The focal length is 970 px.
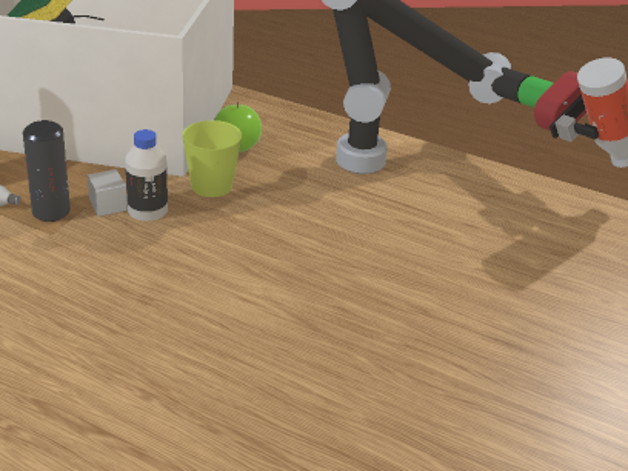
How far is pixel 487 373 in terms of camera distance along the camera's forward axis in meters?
1.120

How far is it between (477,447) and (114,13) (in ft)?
3.179

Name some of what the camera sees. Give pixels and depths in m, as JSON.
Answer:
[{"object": "sponge", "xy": [45, 2], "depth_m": 1.379}, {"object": "cup", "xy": [211, 163], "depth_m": 1.334}, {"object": "can", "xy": [46, 170], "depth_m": 1.249}, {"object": "bottle", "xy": [146, 177], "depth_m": 1.278}]

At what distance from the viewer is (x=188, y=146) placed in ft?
4.362

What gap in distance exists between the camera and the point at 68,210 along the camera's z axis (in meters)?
1.310

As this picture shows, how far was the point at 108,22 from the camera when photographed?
1.617 meters

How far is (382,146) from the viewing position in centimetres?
145.2

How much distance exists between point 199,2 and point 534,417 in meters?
0.872

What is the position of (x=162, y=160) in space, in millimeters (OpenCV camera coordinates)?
(-203, -100, 1284)

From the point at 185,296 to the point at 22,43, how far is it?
1.486 feet

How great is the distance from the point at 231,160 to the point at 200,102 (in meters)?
0.150

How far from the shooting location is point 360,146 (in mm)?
1440

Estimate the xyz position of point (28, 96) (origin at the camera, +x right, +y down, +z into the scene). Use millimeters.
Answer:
(-417, -204, 1382)

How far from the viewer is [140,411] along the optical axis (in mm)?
1030

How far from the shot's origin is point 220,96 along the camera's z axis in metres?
1.578
